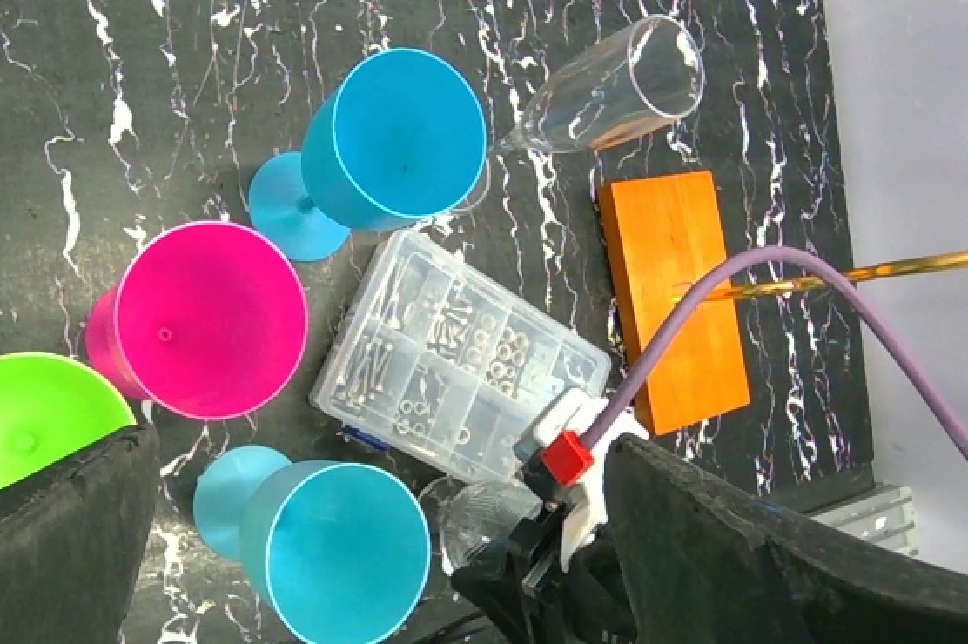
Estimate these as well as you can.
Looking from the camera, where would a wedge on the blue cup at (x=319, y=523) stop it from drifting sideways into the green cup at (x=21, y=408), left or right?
Left.
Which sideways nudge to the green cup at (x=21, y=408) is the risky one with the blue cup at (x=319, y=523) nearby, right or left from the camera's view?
Right.
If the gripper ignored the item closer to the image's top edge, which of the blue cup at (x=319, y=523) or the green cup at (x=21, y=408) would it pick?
The blue cup.
